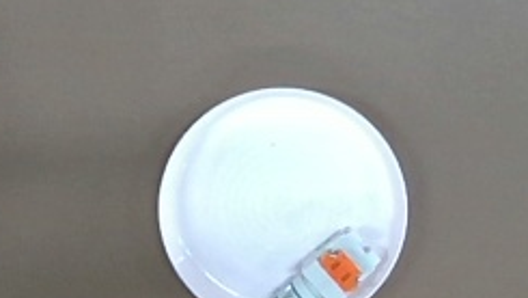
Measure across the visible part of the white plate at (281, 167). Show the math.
True span ≈ 18.3 cm
Edge pixels: (160, 209), (406, 209)
Span in pixels = 406 - 160 = 246 px
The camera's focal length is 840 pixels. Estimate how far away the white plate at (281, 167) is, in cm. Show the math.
Distance from the camera = focal length · true span / span in pixels = 840 · 18.3 / 246 = 62.5 cm
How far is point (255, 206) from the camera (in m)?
0.628
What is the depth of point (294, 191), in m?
0.625
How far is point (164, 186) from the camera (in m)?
0.616
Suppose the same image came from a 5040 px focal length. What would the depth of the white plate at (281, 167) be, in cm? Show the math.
Distance from the camera = focal length · true span / span in pixels = 5040 · 18.3 / 246 = 374.9 cm
